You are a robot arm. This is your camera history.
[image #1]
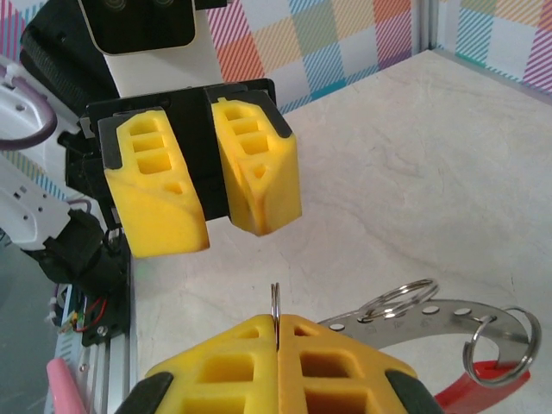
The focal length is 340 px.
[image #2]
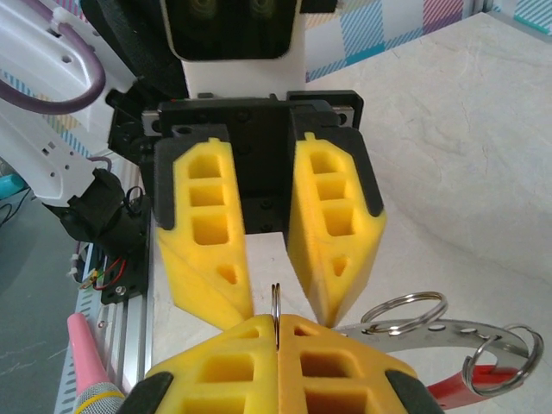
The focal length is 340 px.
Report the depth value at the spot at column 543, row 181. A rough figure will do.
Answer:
About 399 mm.
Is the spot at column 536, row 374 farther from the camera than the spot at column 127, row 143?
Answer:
Yes.
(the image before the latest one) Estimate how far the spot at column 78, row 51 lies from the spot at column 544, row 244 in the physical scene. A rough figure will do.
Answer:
About 479 mm.
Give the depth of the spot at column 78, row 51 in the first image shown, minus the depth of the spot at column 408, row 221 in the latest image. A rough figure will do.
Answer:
-230 mm.
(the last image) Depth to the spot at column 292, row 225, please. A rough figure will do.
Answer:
About 130 mm.
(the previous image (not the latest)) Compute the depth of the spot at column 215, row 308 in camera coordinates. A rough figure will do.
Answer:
About 455 mm.
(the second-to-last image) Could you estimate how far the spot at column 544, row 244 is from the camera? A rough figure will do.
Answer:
About 382 mm.
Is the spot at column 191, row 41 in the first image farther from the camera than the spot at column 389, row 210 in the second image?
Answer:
No.
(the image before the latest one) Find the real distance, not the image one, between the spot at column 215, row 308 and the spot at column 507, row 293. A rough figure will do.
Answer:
About 345 mm.
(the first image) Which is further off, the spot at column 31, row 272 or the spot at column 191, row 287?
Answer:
The spot at column 31, row 272.
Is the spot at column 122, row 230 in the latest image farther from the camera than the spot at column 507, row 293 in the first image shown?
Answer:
Yes.
